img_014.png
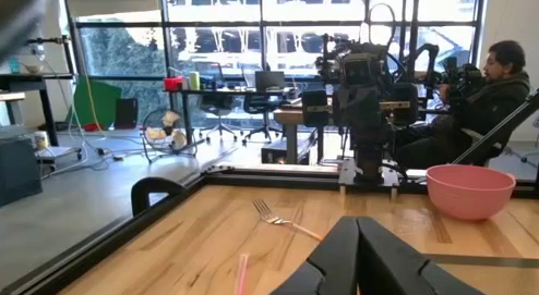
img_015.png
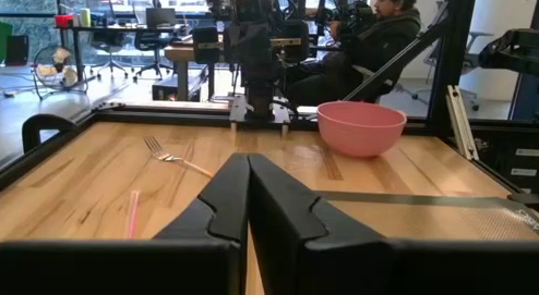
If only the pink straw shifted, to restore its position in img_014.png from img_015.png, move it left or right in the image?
right
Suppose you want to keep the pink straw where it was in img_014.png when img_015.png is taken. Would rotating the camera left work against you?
no
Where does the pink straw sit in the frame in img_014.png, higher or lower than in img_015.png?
lower
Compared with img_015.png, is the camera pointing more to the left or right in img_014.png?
left
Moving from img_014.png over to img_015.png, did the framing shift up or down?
down
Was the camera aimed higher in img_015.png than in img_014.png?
no
